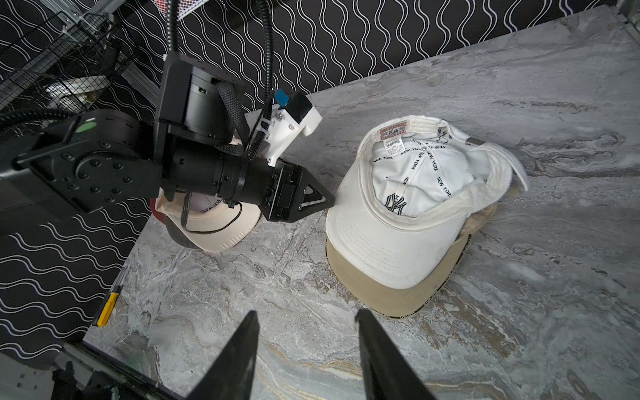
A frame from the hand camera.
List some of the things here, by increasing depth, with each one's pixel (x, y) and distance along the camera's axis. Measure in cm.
1. white baseball cap: [410, 190]; 30.0 cm
2. beige cap: [216, 216]; 50.2 cm

